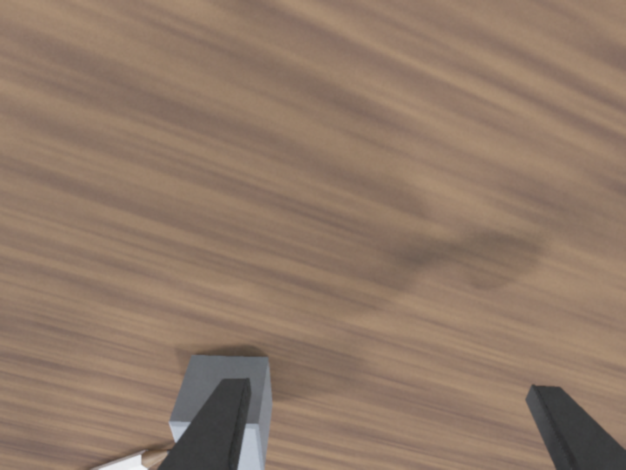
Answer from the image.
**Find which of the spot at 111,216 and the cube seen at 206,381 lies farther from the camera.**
cube seen at 206,381

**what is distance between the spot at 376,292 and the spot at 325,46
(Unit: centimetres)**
9.6

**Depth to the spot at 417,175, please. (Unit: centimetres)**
14.4

